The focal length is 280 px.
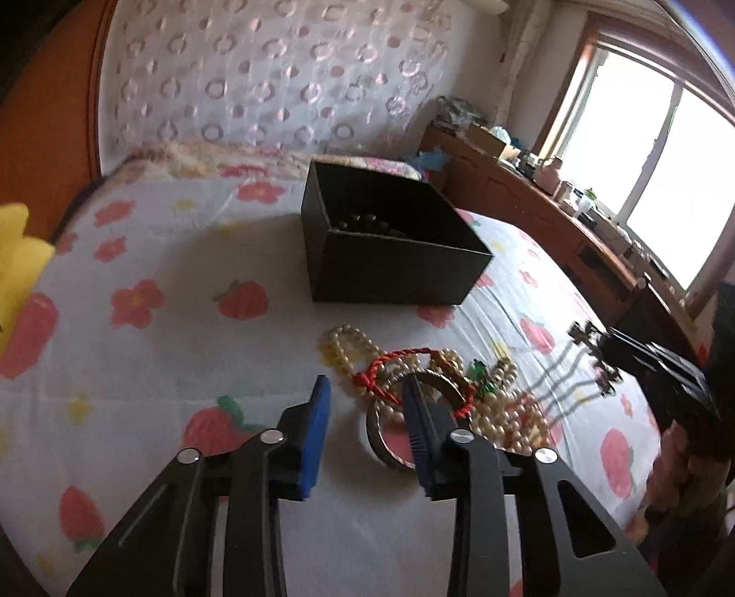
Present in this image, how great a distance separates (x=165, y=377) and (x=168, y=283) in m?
0.07

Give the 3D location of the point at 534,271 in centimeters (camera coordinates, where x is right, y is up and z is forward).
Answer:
(24.2, 5.9, 35.4)

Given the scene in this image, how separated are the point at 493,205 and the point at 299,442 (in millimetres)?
1746

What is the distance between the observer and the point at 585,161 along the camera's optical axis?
127.3 cm

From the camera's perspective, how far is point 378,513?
11.0 cm

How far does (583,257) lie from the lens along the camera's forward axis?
1033 mm

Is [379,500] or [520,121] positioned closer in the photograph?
[379,500]

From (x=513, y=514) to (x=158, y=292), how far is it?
26.7 cm

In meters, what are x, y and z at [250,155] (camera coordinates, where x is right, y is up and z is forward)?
(-0.505, 0.675, 1.010)

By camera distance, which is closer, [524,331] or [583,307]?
[524,331]

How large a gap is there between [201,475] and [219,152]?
4.250ft

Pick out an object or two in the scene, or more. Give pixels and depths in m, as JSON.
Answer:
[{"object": "bed", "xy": [161, 367], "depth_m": 0.124}, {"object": "black box", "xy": [391, 248], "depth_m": 0.168}]

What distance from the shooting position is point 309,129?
65.08 inches

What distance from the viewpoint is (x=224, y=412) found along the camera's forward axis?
122 millimetres

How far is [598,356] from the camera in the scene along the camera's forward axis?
140mm

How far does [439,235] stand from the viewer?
25.6 cm

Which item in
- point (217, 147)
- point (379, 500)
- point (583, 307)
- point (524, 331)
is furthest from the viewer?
point (217, 147)

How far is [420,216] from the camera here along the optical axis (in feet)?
0.92
